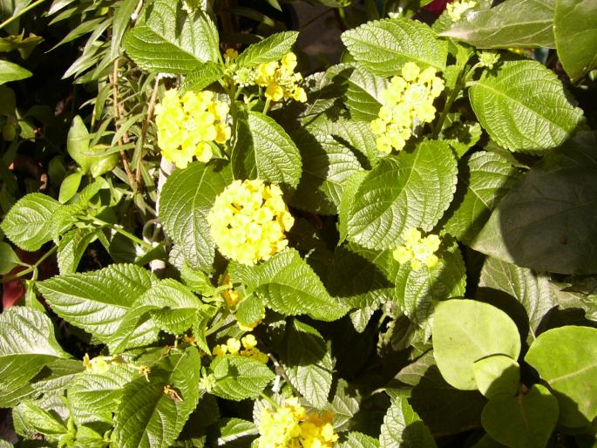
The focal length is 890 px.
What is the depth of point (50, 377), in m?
0.408
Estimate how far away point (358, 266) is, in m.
0.369
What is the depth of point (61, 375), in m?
0.408
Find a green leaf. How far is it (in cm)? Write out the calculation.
Location: (100, 300)
Edges: (39, 290), (152, 322)
Apparent size = sqrt((152 - 39)**2 + (322 - 290)**2) = 117 px
Real size ~ 5.0 cm
Depth = focal length * real size / apparent size = 890 * 5.0 / 117 = 38.0 cm
